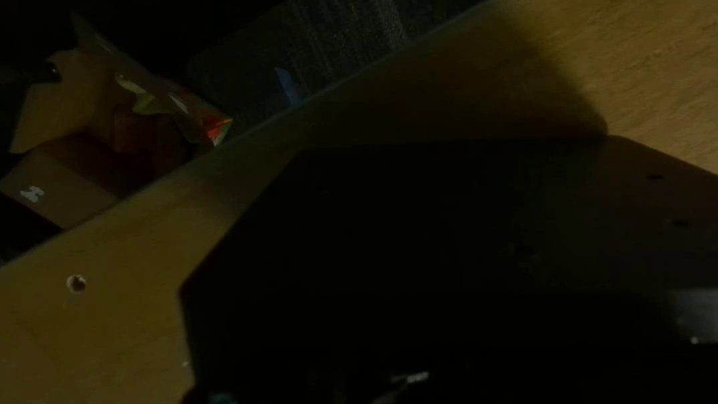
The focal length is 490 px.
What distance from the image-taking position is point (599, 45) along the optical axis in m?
0.197

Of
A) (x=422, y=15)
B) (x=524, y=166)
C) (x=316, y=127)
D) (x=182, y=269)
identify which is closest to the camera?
(x=524, y=166)

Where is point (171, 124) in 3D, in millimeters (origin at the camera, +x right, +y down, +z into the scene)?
(-421, -176, 1105)

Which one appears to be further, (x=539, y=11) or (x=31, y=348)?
(x=31, y=348)

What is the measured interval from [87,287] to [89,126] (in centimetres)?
103.5

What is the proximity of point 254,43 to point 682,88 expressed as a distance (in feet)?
3.401

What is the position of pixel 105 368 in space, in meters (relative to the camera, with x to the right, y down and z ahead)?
(-0.136, 0.089, 0.267)

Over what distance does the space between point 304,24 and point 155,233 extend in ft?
3.134

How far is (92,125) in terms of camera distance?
114.1cm

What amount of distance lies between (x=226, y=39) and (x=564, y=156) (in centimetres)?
106.7

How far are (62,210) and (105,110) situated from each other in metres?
0.269

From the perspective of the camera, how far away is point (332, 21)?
3.595 feet

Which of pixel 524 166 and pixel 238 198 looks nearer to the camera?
pixel 524 166

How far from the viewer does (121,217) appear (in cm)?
24.1

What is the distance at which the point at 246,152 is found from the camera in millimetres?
225

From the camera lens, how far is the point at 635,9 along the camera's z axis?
19.1 centimetres

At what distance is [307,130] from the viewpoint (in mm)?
220

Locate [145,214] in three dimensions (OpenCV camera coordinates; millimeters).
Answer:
(-103, 6, 238)

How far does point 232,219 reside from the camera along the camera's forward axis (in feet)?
0.772

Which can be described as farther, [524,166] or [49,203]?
[49,203]

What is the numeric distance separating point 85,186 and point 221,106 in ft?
1.118

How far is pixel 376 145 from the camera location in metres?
0.218

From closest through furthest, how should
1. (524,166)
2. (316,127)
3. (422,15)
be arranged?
1. (524,166)
2. (316,127)
3. (422,15)
